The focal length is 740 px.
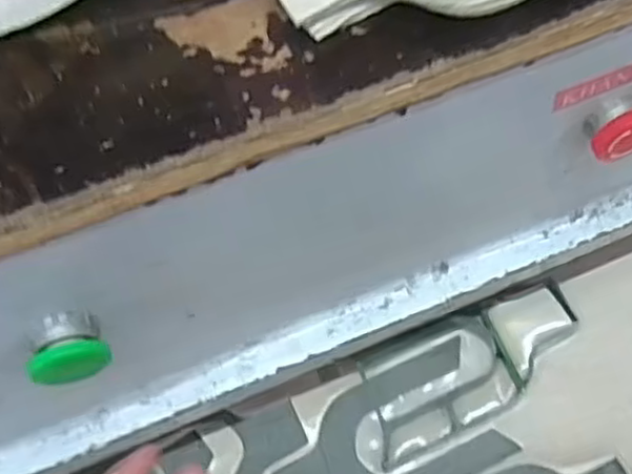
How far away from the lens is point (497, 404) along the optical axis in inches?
21.83

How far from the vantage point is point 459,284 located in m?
0.510

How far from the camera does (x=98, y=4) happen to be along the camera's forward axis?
1.246ft

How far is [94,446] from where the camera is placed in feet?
1.675

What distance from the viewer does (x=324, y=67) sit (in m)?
0.339

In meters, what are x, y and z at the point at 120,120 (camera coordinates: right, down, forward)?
(-0.081, -0.050, 0.344)

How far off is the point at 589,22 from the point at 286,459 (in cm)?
39.4

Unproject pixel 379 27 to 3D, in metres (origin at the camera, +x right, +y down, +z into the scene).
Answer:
(0.031, -0.096, 0.346)

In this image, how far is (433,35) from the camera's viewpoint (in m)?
0.336

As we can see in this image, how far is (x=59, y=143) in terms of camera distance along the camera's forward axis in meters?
0.344

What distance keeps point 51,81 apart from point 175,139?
2.78 inches

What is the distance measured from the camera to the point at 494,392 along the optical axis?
56.7 cm

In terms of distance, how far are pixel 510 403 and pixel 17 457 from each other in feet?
1.124

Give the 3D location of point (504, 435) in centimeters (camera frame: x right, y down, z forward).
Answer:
(14.6, 15.4, 54.8)

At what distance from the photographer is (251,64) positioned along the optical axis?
347mm

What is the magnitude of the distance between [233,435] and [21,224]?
1.029 ft
